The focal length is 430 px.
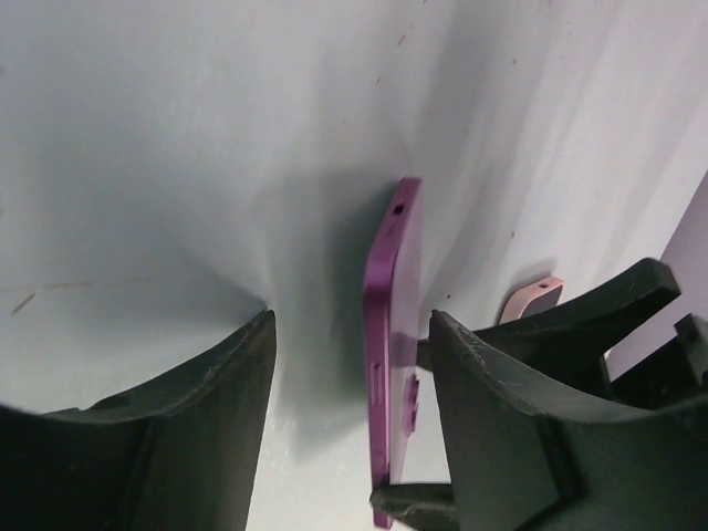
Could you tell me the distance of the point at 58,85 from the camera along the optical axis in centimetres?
8.7

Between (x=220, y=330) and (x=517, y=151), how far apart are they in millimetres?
165

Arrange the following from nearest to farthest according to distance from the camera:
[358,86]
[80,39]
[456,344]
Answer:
[80,39] → [456,344] → [358,86]

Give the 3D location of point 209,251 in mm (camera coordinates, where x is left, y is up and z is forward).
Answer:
(42, 4, 125)

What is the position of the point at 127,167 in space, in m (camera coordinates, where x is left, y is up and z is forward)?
(0.053, 0.023, 0.101)

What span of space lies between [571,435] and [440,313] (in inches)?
3.53

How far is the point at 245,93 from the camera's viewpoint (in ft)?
0.368

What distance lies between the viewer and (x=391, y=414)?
14.6cm

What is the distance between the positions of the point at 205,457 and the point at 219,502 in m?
0.016

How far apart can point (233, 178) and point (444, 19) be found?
0.299 ft

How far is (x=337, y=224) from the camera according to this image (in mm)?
155

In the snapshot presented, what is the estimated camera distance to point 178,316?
0.418ft

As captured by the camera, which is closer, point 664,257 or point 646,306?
point 646,306

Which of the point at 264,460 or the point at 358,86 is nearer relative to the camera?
the point at 358,86

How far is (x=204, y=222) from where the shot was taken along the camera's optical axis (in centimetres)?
12.0

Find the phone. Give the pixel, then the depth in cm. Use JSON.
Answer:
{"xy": [389, 332], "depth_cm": 12.9}

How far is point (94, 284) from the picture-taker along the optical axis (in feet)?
0.352

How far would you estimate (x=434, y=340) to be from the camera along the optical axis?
13.9 cm
